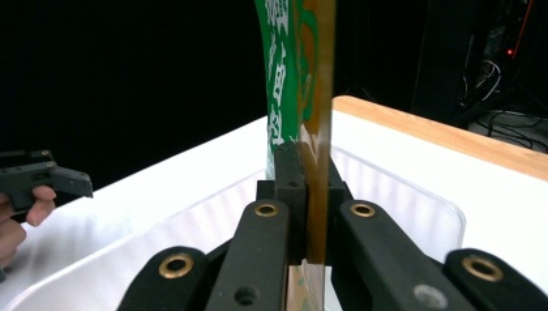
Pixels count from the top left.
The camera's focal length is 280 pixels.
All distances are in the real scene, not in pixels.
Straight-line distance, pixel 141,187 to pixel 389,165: 328 millimeters.
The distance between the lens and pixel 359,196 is 219 millimeters.
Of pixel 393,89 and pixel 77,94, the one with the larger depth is pixel 393,89.
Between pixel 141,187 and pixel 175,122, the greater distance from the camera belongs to pixel 175,122.
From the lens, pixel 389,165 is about 341 millimeters away.
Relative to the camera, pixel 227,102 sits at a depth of 1214 millimeters.
